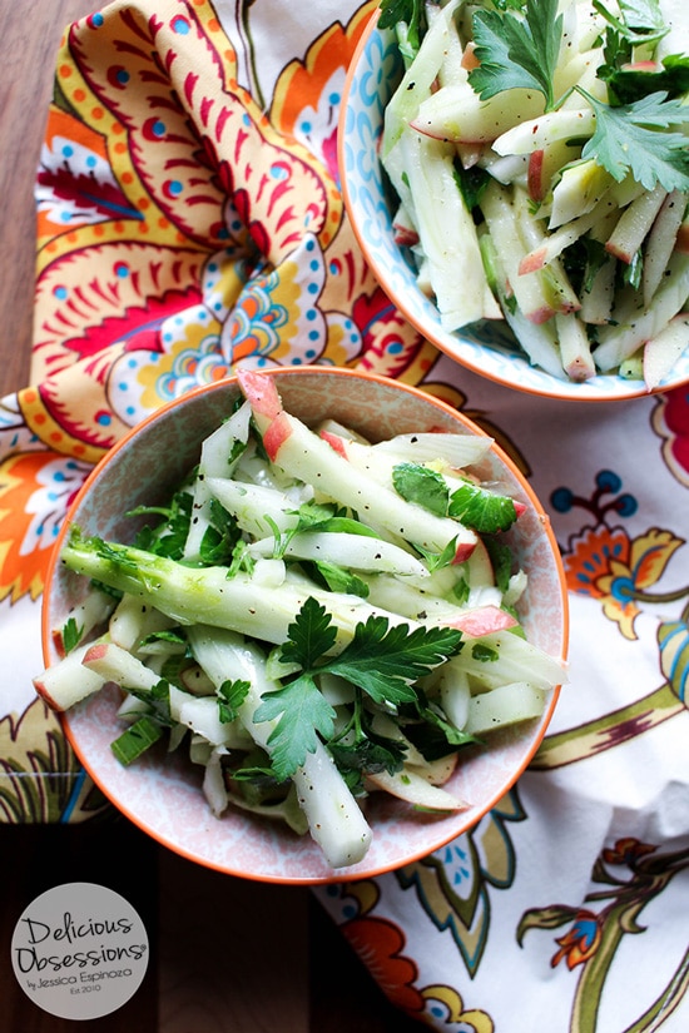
From this vantage point, how far off is the bowl of slaw at x=170, y=773? (in m) Reply in plain English.

0.34 metres, roughly.

The spot at x=122, y=859 from the bowl of slaw at x=170, y=773, distance? (in m) Reply in plain English.

Looks like 0.05 metres.

Which is further into the scene, the spot at x=30, y=125 or the spot at x=414, y=546? Reply in plain English.

The farther one is the spot at x=30, y=125.

